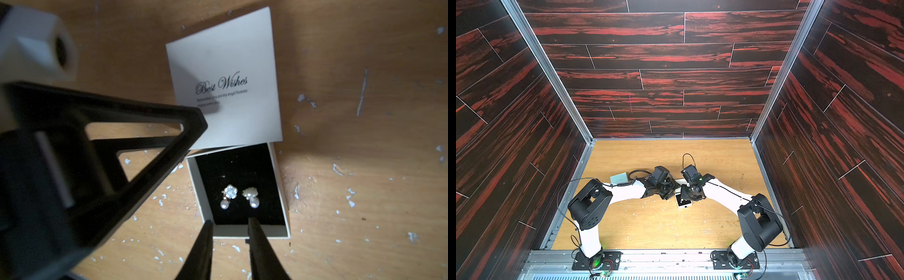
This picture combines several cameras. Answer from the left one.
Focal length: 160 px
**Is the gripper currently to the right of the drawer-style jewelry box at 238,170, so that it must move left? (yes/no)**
No

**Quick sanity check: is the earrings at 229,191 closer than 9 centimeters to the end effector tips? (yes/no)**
Yes

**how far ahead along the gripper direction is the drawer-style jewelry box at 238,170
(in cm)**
5.1

